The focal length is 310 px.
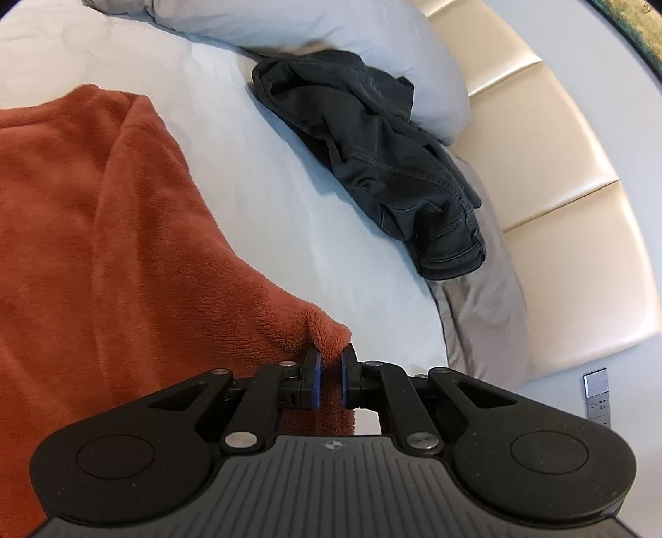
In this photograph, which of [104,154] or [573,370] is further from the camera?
[573,370]

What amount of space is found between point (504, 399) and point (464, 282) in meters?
0.497

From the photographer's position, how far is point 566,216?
0.674m

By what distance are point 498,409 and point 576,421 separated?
0.023 metres

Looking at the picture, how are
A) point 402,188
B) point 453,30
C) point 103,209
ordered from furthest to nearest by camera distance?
point 453,30
point 402,188
point 103,209

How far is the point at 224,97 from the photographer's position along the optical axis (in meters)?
0.328

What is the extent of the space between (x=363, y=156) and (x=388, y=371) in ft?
1.035

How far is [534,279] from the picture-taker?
0.751m

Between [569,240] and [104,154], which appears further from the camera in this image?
[569,240]

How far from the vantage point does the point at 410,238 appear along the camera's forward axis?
479 millimetres

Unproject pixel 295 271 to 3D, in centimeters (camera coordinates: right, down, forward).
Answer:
(-3.7, -0.5, 31.6)

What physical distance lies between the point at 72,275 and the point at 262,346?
0.138 m

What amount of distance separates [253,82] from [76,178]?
11.15 inches

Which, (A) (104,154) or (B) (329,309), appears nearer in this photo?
(A) (104,154)

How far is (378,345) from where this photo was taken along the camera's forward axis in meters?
0.369

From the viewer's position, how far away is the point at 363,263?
0.403 metres

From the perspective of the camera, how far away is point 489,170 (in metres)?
0.812

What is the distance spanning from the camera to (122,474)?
0.042m

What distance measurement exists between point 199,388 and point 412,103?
2.296ft

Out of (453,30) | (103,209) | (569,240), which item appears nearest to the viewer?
(103,209)

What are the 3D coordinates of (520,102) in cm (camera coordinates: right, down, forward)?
(58.4, -53.7, 71.1)

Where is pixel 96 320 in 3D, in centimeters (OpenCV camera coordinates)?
(-14.7, 2.7, 15.2)

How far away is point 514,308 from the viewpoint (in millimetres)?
545
